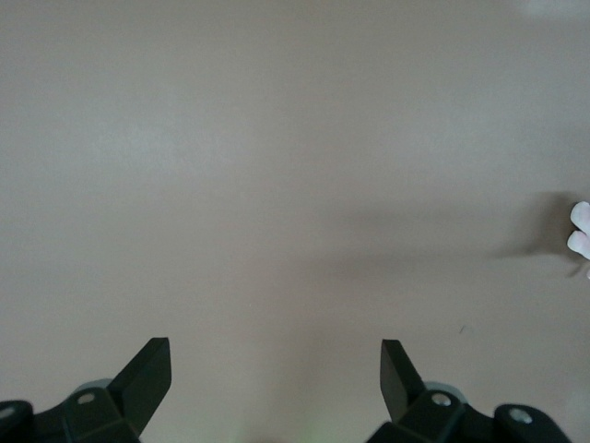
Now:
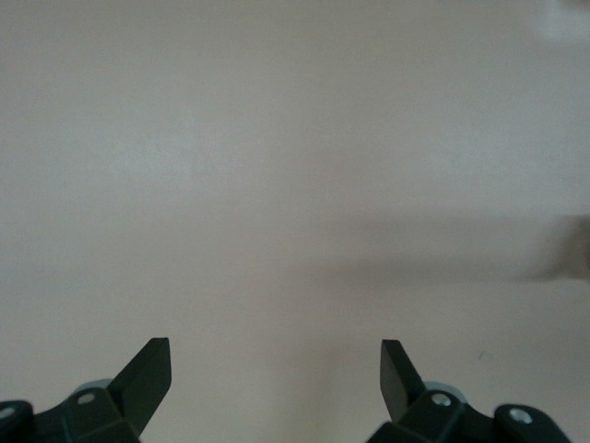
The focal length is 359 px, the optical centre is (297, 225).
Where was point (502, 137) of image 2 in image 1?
[483, 115]
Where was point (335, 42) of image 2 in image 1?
[317, 19]
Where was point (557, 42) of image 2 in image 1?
[537, 20]
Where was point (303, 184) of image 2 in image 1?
[287, 162]
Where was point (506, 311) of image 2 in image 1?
[486, 286]
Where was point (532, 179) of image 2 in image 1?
[512, 156]
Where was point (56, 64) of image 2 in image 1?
[31, 38]
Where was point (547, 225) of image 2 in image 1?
[526, 202]
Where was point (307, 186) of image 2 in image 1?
[291, 164]
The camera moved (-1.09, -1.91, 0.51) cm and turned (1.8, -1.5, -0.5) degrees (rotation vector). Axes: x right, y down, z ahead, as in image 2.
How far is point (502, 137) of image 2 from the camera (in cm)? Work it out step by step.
In image 1: (483, 115)
Lens distortion: small
Corrected for the turn = (483, 115) rotated by (-1.8, 1.5, 0.5) degrees = (494, 127)
Parallax in y = 127 - 137 = -10 px
Pixels from centre = 127 - 225 = -98 px
Depth = (focal length · move down - pixels from centre · move ahead) / parallax = (359 · (-1.91) - (-98) · 0.51) / (-10) = (-685.69 - (-49.98)) / (-10) = -635.71 / (-10) = 63.6 cm
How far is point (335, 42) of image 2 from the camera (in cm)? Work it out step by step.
In image 1: (317, 19)
Lens distortion: small
Corrected for the turn = (317, 19) rotated by (-1.8, 1.5, 0.5) degrees = (328, 34)
Parallax in y = 34 - 42 = -8 px, too small to triangulate
Estimated depth ≈ 59.9 cm
